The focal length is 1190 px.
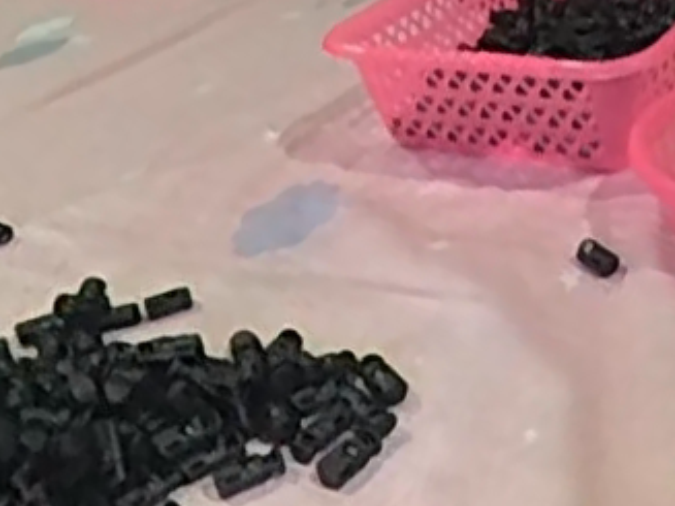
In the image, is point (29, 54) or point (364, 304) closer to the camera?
point (364, 304)

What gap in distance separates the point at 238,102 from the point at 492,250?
291 mm

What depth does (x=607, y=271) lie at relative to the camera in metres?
0.56

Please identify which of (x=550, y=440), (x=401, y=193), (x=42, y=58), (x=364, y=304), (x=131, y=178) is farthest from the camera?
(x=42, y=58)

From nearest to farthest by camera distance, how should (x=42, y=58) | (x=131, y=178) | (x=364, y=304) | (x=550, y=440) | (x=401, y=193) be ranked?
(x=550, y=440) < (x=364, y=304) < (x=401, y=193) < (x=131, y=178) < (x=42, y=58)

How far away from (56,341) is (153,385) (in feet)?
0.33

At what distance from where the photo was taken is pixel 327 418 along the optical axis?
49.5 cm

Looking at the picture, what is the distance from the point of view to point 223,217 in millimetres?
686

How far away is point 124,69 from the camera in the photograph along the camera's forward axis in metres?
0.92

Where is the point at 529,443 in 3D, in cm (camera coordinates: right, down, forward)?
(7.5, 7.4, 46.4)

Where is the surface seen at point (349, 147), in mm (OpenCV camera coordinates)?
(9, -65, 733)

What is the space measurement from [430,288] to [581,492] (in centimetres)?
16.0

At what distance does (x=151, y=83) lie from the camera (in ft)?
2.91

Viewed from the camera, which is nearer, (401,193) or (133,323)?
(133,323)

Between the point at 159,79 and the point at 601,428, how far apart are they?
523mm

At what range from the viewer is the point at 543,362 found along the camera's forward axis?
1.645ft

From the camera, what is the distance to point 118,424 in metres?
0.49

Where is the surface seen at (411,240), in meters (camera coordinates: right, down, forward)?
(0.039, -0.007, 0.616)

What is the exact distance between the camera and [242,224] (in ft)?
2.21

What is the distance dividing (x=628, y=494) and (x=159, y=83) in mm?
552

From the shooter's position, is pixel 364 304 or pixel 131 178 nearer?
pixel 364 304

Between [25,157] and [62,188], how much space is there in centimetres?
6.6

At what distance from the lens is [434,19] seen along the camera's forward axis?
0.76m
